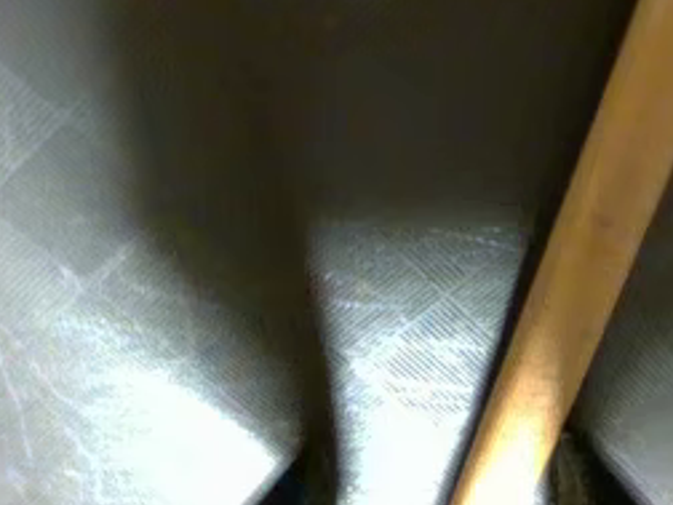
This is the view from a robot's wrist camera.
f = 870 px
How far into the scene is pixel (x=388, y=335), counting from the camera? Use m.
About 0.091m from the camera.
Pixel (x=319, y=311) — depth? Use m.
Estimated at 0.090m.
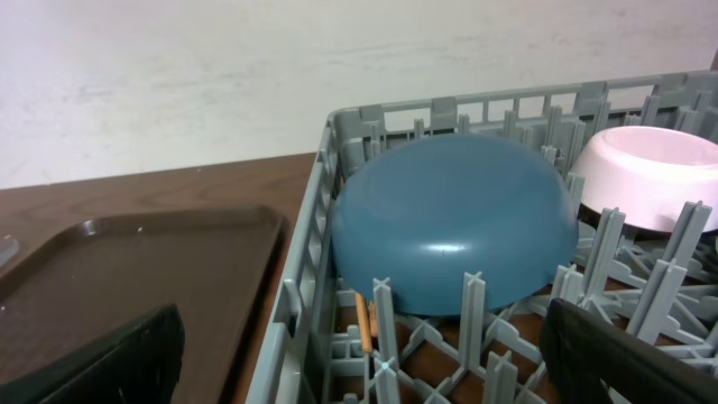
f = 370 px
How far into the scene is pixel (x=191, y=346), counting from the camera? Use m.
About 0.301m from the camera.
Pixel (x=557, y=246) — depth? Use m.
Estimated at 0.236m.
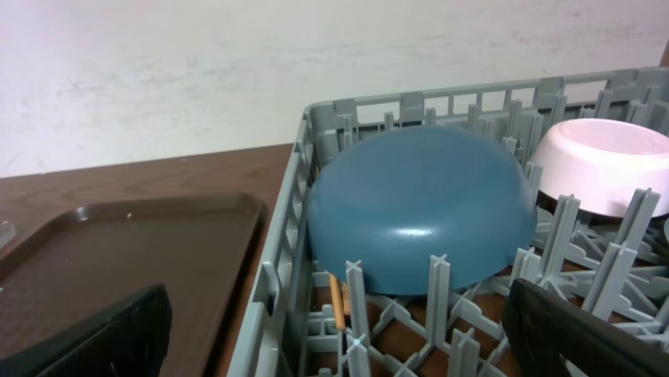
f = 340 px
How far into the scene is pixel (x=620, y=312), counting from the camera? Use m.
About 0.248m from the camera.
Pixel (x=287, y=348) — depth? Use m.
Estimated at 0.222m.
